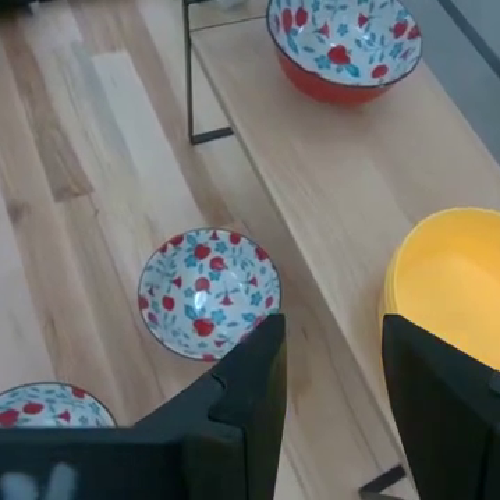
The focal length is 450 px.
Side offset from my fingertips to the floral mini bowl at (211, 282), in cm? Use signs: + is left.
8.9
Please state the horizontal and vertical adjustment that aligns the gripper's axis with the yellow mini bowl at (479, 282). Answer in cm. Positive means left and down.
-11.8, 7.2
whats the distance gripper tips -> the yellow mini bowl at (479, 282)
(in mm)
232
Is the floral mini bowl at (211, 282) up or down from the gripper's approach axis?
down
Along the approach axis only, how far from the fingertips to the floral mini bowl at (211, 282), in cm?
30.3
